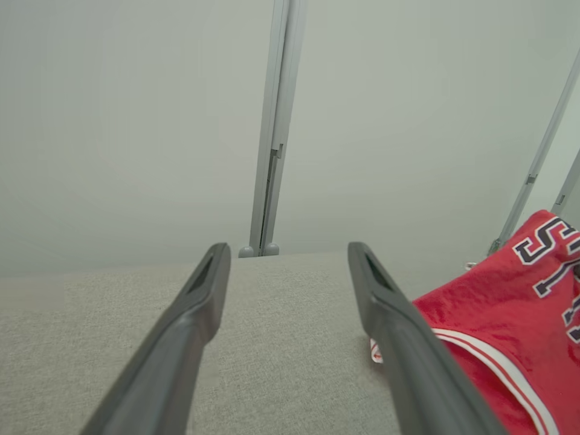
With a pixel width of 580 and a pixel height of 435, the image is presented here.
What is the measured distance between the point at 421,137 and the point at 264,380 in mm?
788

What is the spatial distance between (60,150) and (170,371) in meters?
0.612

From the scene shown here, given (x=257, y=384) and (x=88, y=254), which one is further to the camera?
(x=88, y=254)

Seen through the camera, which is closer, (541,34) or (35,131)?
(35,131)

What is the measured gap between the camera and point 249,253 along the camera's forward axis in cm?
77.1

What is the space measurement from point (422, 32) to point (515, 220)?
0.813 meters

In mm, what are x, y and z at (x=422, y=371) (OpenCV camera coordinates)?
(28, 32, 62)

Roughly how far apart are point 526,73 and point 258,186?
0.881m

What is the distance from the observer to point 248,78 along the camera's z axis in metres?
0.606

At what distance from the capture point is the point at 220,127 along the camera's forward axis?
2.032 ft

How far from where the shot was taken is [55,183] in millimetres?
535

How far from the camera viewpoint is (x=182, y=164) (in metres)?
0.616

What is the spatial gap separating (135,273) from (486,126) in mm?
1007

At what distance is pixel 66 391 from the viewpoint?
21.6cm

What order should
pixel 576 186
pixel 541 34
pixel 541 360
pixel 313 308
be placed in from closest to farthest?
1. pixel 541 360
2. pixel 313 308
3. pixel 541 34
4. pixel 576 186

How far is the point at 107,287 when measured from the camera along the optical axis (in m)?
0.351

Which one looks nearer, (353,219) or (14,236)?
(14,236)

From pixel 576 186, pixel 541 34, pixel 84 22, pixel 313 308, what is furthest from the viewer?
pixel 576 186

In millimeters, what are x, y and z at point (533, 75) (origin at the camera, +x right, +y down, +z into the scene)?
(749, -438, 865)

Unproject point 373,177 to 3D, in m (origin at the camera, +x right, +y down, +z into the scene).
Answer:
(0.234, -0.111, 0.833)

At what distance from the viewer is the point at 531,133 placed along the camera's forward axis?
96.9 centimetres

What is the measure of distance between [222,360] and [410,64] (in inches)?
30.50

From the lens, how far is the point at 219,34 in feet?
1.813
